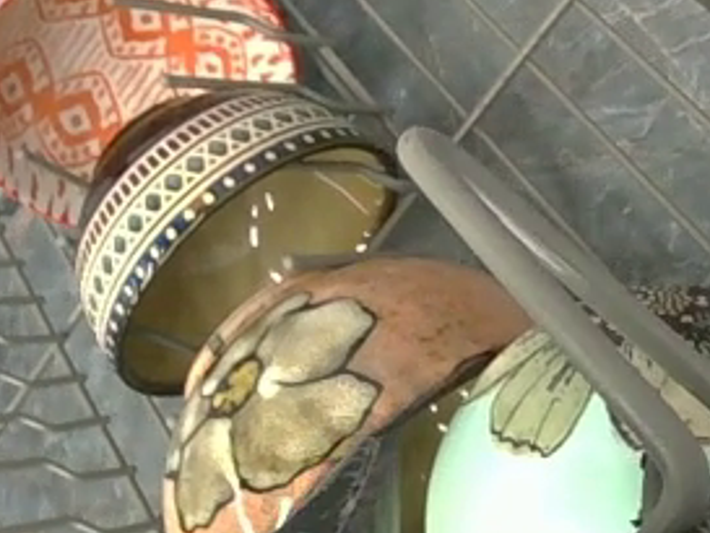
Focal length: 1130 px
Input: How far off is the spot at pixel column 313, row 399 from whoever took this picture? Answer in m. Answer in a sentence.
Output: Measured from the camera, the spot at pixel column 313, row 399 is 0.27 metres away.
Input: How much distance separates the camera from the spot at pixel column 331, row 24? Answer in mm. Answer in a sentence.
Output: The estimated depth of the spot at pixel column 331, row 24 from the camera is 495 millimetres.
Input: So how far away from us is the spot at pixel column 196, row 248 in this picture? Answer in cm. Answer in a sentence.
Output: The spot at pixel column 196, row 248 has a depth from the camera of 33 centimetres.
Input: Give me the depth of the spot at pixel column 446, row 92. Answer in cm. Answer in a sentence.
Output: The z-distance from the camera to the spot at pixel column 446, row 92 is 44 centimetres.
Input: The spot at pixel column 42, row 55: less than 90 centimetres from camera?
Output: yep
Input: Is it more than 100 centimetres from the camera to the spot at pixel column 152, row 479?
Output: nope
